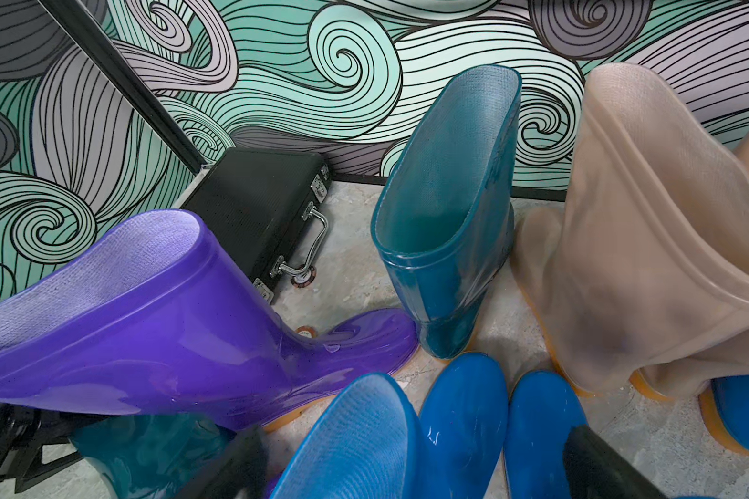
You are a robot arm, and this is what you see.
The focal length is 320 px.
**Question:** To line the tool tip up with the beige boot near (x=675, y=260), do you move up or down in the image?
**Answer:** Up.

**Question:** Teleop check — nudging the hand 820 millimetres forward, would it still be short of the metal handle near (x=280, y=268)?
**Answer:** No.

**Question:** How far apart sideways are the gripper tips and the beige boot near (x=675, y=260), and in what direction? Write numbers in words.
**Answer:** One hundred twenty-eight millimetres right.

